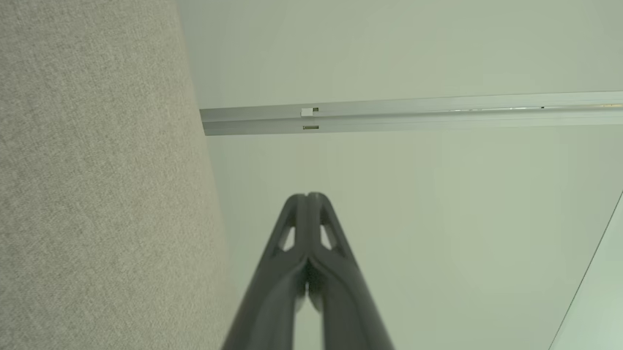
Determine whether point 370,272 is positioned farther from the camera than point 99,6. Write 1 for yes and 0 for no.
1
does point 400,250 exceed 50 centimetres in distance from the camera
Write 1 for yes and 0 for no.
1
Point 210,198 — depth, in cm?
I'd say 44.6 centimetres.
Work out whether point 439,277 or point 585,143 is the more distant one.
Farther: point 439,277
